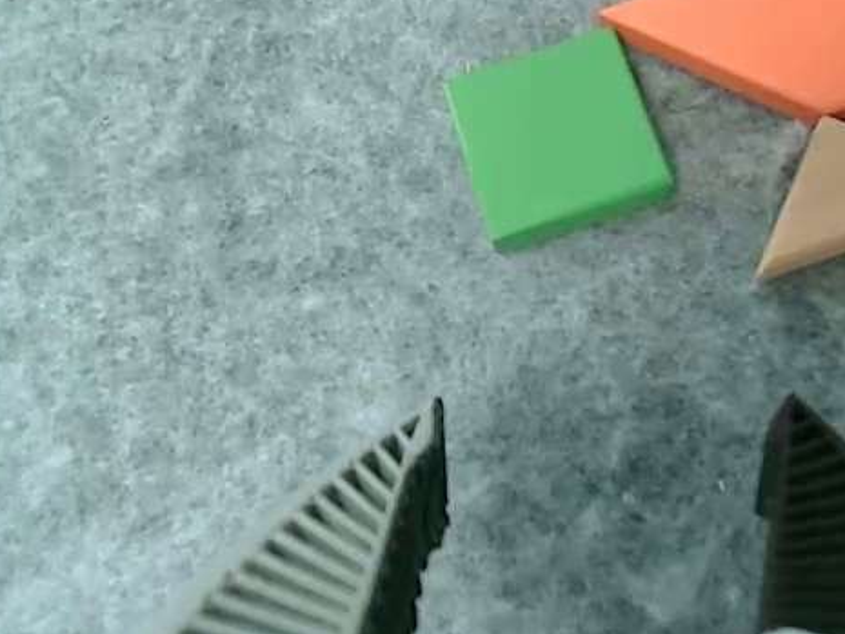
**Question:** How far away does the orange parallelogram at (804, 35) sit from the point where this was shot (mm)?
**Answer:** 147 millimetres

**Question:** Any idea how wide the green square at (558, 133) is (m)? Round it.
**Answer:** 0.03 metres

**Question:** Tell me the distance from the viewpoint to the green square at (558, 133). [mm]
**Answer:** 143 millimetres

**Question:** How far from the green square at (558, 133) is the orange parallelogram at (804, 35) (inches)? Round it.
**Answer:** 2 inches

